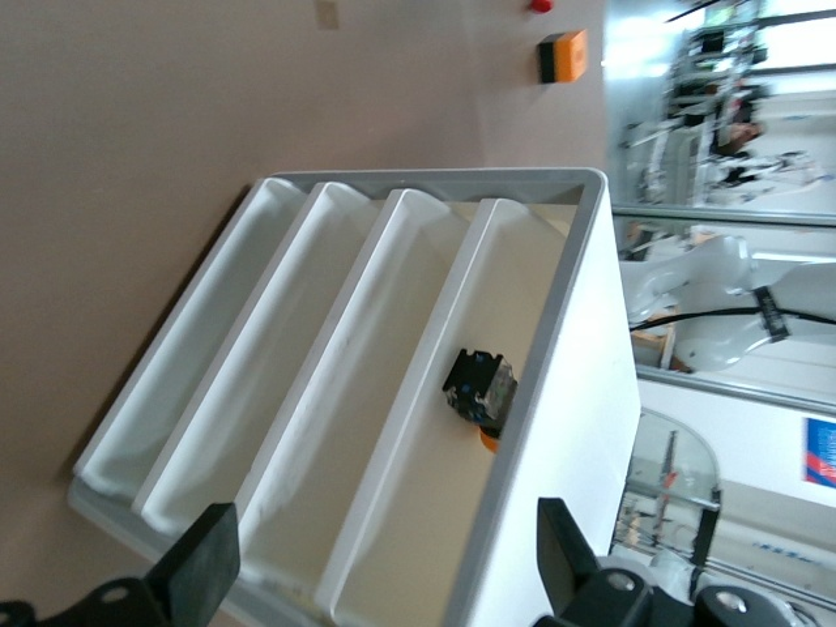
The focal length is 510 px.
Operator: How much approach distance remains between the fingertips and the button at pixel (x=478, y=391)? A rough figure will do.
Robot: 14cm
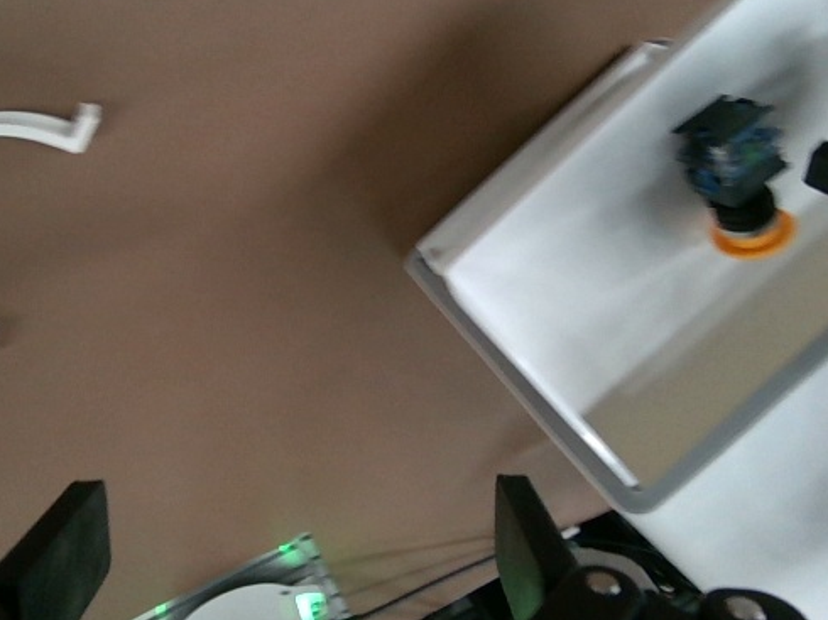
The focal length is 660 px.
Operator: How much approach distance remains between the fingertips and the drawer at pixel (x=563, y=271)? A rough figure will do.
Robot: 18cm
